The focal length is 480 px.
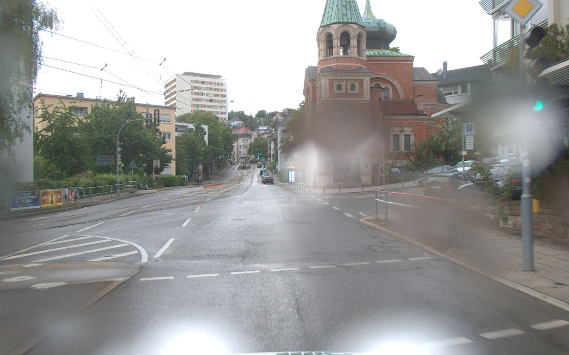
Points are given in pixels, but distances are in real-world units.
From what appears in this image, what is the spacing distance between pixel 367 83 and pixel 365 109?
90.2 inches

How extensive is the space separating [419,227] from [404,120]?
38577 mm

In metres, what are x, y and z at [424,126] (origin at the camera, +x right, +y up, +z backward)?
(14.07, 4.78, -49.82)

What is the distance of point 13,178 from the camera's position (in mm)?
31959

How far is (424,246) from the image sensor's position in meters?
10.3

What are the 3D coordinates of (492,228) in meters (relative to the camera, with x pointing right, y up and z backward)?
(5.12, -1.29, -12.05)

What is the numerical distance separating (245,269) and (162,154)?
6025 cm

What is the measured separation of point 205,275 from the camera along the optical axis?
7266mm

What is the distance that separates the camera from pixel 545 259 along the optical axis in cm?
815

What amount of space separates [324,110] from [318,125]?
3655mm

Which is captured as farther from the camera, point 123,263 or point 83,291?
point 123,263

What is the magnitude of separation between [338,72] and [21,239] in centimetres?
3618

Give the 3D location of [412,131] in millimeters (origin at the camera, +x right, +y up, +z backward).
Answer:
(12796, 4272, -49668)

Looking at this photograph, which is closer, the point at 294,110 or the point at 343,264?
the point at 343,264

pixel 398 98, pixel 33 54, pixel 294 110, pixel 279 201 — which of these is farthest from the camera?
pixel 294 110

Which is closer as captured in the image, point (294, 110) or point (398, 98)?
point (398, 98)

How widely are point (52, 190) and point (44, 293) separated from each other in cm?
2261

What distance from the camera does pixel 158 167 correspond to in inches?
2524

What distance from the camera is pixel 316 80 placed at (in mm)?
48552

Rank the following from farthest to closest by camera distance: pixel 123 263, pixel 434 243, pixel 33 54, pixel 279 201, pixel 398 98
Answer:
pixel 398 98, pixel 33 54, pixel 279 201, pixel 434 243, pixel 123 263

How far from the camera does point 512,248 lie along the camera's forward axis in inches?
368

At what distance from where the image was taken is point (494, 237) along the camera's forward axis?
10732 millimetres

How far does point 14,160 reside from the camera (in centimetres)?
3202
